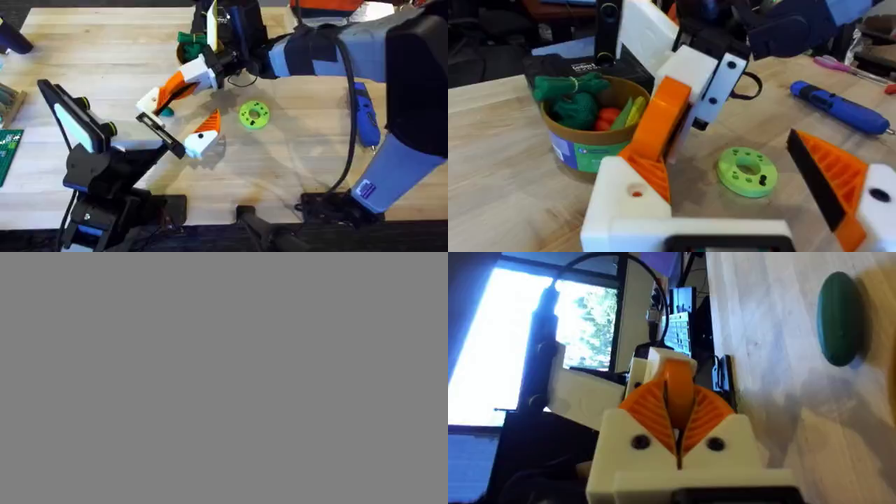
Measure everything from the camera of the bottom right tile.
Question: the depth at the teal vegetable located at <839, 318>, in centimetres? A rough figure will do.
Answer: About 22 centimetres.

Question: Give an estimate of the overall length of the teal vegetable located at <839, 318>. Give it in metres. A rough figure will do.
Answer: About 0.09 metres.

